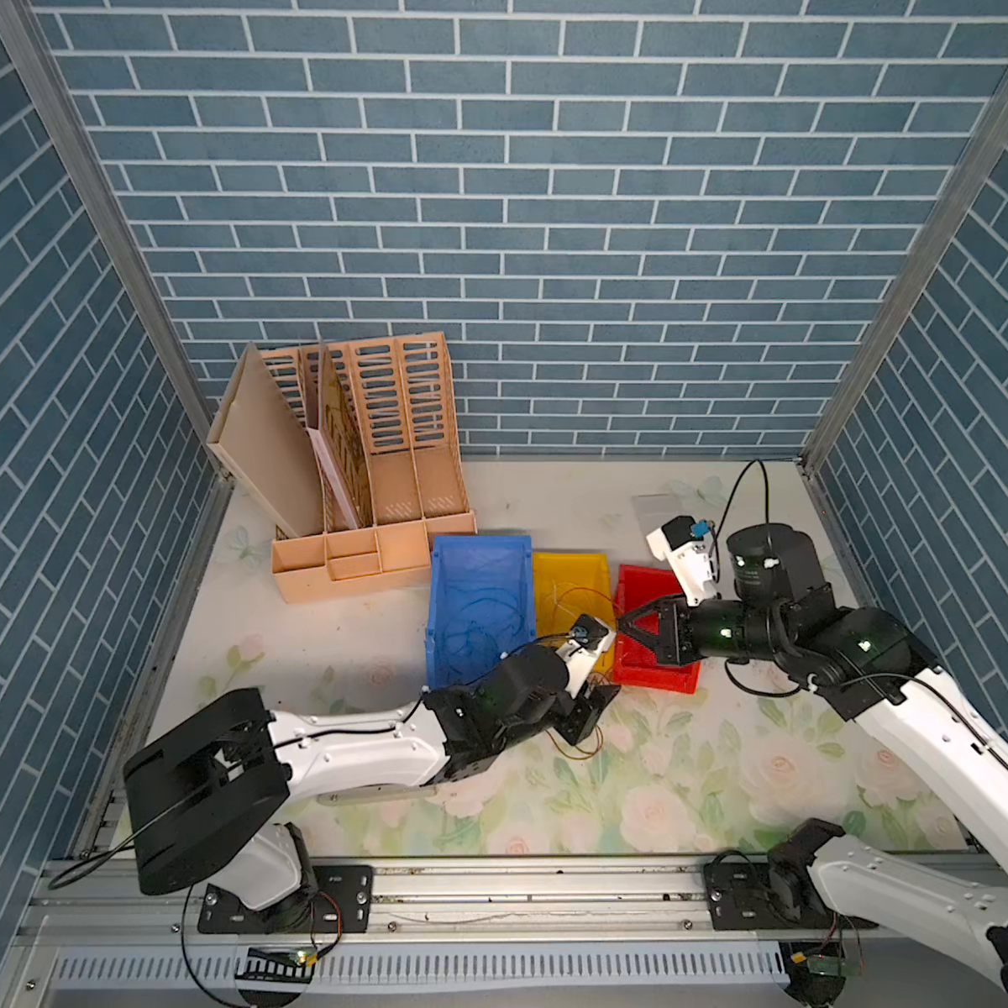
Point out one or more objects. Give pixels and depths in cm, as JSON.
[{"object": "peach desk file organizer", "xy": [396, 400], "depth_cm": 111.6}, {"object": "beige folder board", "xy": [257, 426], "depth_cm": 99.0}, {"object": "small green circuit board", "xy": [830, 966], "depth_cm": 71.7}, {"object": "pink framed printed board", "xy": [333, 440], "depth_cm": 90.4}, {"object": "aluminium mounting rail", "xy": [443, 931], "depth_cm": 73.7}]
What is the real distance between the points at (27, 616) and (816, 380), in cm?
127.0
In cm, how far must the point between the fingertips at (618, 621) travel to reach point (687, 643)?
10.4
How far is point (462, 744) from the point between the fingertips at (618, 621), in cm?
22.6
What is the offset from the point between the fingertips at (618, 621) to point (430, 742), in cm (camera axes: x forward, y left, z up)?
-13.0, 20.1, -9.0
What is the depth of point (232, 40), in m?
0.743
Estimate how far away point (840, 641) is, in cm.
49.1
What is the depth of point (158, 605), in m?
1.054
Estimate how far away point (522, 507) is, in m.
1.165
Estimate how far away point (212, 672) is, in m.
0.944
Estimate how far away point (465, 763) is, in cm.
60.0
